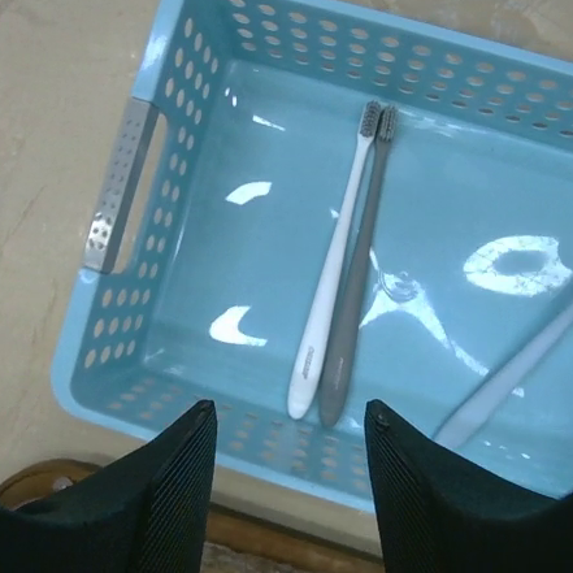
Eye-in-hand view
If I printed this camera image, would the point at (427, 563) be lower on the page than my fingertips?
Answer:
Yes
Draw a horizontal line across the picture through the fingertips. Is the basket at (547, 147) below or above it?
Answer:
Above
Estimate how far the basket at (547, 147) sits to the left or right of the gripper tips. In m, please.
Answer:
Right by 0.147 m
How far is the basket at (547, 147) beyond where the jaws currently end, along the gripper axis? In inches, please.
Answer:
Approx. 7.8 in
